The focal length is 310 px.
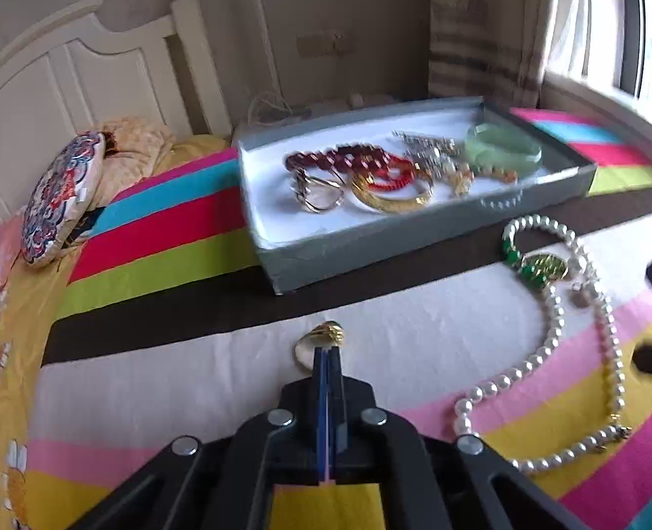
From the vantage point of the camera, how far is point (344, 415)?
0.08m

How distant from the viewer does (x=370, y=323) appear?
0.487 feet

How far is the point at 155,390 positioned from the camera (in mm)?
135

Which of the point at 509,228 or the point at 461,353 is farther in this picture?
the point at 509,228

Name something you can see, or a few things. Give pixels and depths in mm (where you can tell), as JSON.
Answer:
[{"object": "gold ring", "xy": [321, 340]}, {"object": "grey tray", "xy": [427, 239], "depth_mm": 174}, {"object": "bed", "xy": [170, 249], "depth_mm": 217}]

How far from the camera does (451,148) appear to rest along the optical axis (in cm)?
24.7

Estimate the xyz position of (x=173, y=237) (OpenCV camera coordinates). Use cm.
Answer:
(-12.5, -2.4, 22.8)

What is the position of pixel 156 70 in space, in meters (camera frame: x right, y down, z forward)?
(-0.509, -0.595, 0.680)

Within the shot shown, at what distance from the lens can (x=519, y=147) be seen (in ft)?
0.79

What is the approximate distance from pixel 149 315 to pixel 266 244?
0.10m

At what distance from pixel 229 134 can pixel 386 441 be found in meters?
0.99

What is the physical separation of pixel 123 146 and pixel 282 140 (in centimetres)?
68.7

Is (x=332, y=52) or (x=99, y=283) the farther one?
(x=332, y=52)

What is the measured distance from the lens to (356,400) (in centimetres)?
9.0

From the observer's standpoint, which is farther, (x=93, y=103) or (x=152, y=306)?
(x=93, y=103)

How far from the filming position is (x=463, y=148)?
0.836 feet

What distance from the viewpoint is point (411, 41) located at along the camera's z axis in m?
0.81

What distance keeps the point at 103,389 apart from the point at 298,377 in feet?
0.40
